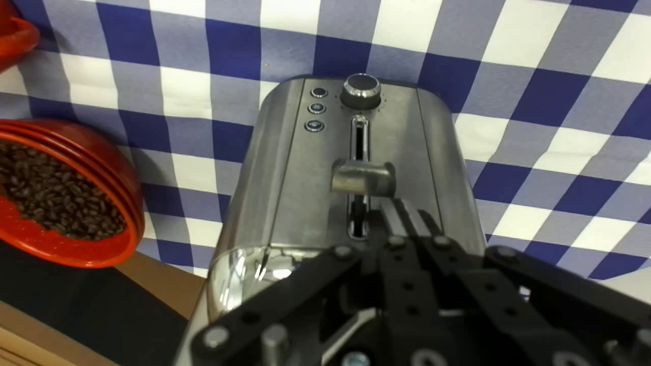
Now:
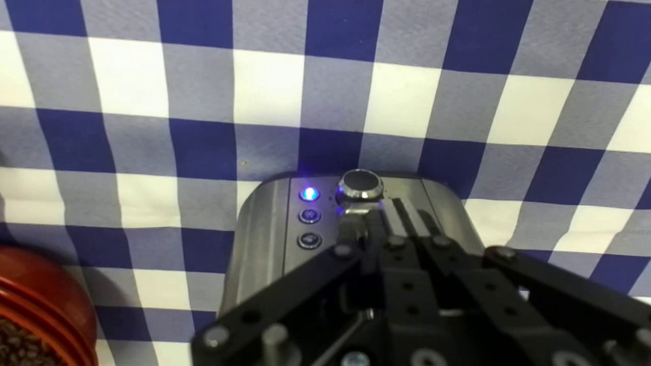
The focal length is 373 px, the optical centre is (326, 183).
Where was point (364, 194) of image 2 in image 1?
[364, 93]
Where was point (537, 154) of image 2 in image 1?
[527, 76]
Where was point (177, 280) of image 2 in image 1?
[207, 166]
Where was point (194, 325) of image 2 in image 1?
[220, 206]
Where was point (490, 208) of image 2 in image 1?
[478, 123]
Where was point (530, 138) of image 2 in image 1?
[521, 59]
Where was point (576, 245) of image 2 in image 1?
[554, 165]
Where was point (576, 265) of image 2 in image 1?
[552, 183]
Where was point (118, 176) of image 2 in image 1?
[161, 69]
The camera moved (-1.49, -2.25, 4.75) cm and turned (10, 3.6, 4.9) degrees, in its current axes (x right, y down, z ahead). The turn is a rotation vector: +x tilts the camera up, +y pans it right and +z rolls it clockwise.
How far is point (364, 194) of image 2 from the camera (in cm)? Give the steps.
In image 1: (364, 93)
Lens distortion: small
Without the rotation = (364, 93) rotated by (-10, -3.6, -4.9) degrees = (335, 158)
Disparity in y = 158 - 194 = -36 px
Pixels from centre = 158 - 183 = -25 px
Depth = (focal length · move down - pixels from centre · move ahead) / disparity = (373 · (-2.25) - (-25) · 4.75) / (-36) = (-839.25 - (-118.75)) / (-36) = -720.5 / (-36) = 20.0 cm
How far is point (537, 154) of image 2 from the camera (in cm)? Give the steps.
In image 1: (527, 76)
Lens distortion: small
Without the rotation = (527, 76) rotated by (-10, -3.6, -4.9) degrees = (485, 131)
Disparity in x = 485 - 537 = -52 px
Pixels from centre = 485 - 326 = 159 px
Depth = (focal length · move right - pixels from centre · move ahead) / disparity = (373 · (-1.49) - 159 · 4.75) / (-52) = (-555.77 - 755.25) / (-52) = -1311.02 / (-52) = 25.2 cm
